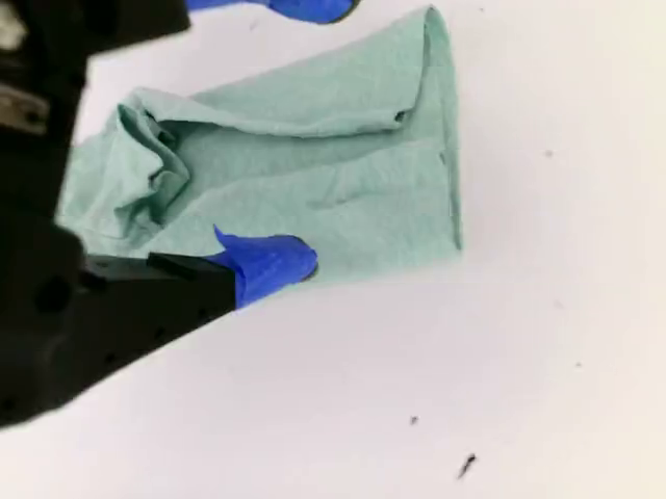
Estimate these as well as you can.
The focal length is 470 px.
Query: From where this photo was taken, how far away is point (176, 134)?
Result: 269 mm
